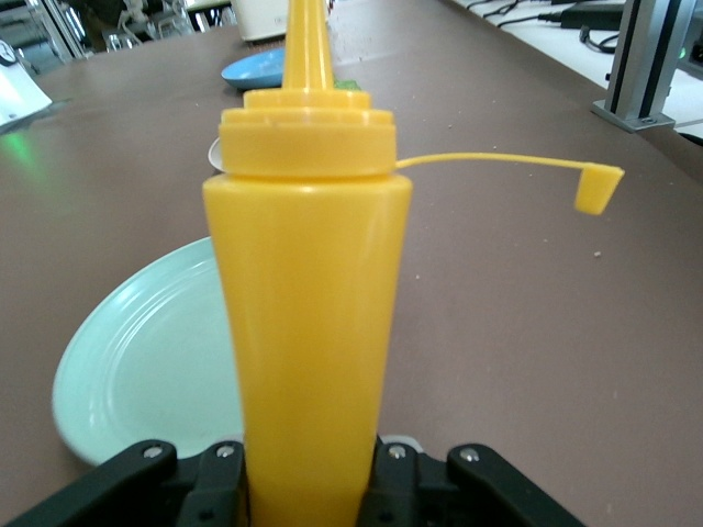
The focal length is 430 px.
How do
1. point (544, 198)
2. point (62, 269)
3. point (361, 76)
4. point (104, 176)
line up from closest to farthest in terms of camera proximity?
1. point (544, 198)
2. point (62, 269)
3. point (104, 176)
4. point (361, 76)

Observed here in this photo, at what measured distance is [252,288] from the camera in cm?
8.1

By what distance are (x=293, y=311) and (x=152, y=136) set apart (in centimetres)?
67.5

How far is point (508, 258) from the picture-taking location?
307 millimetres

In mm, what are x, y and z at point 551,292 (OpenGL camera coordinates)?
(128, -18, -275)

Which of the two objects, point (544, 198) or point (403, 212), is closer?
point (403, 212)

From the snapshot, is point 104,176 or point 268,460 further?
point 104,176

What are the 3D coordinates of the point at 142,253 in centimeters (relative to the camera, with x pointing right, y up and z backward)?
(-20.0, 1.1, -39.8)

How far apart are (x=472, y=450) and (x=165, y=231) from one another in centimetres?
39.2

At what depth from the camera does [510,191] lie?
371 millimetres

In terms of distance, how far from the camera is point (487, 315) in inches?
10.61

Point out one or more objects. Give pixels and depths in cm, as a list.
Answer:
- squeeze bottle [307,318]: 8.3 cm

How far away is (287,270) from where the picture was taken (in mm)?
78

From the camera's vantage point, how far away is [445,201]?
0.376 m

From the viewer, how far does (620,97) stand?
420mm

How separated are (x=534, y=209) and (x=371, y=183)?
30.5cm

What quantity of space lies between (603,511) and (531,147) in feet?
1.113

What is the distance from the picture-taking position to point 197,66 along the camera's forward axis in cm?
98.6
